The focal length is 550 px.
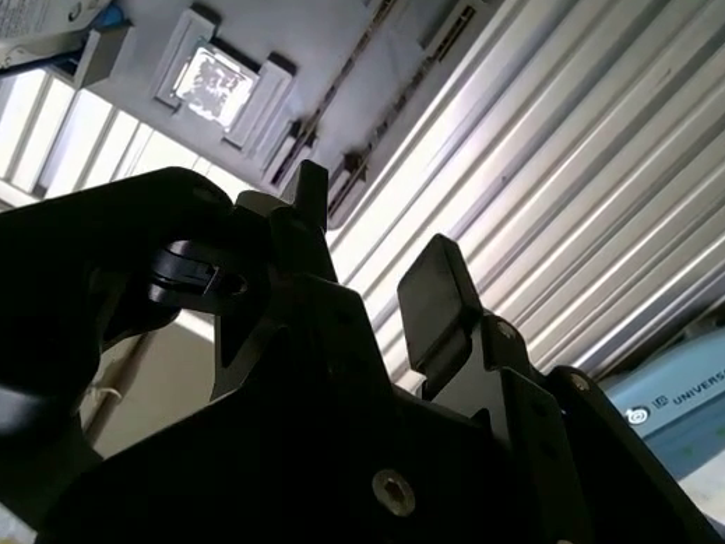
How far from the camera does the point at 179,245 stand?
9.6cm

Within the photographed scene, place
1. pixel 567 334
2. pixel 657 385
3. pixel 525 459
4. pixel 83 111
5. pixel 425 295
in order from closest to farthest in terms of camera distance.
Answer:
pixel 525 459 → pixel 425 295 → pixel 83 111 → pixel 657 385 → pixel 567 334

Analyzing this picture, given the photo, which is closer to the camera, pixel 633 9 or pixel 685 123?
pixel 633 9

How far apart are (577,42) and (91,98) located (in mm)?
277

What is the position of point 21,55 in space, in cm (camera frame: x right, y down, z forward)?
(-14.5, -9.2, 22.5)

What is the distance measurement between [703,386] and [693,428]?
42mm

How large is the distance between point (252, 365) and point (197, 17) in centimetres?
24.2

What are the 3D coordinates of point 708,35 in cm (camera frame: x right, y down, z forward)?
(18.7, -12.7, 29.5)

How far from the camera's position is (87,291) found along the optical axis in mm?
75

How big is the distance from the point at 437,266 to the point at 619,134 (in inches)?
9.23

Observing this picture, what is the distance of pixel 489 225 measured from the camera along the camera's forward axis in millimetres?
355

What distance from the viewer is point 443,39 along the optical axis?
0.889ft

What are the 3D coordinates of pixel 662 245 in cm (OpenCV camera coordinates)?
(19.5, -1.7, 36.1)

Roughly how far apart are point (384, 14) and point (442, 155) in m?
0.089

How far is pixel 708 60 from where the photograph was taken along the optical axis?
302 millimetres

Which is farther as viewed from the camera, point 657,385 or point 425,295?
point 657,385

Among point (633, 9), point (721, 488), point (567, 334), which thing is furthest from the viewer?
point (721, 488)

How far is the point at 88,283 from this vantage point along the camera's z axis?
77 mm

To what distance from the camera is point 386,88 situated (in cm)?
30.3

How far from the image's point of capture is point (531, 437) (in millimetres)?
84

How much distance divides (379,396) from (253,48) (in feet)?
0.864

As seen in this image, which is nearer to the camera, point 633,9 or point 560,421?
point 560,421

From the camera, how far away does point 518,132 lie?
0.323 metres
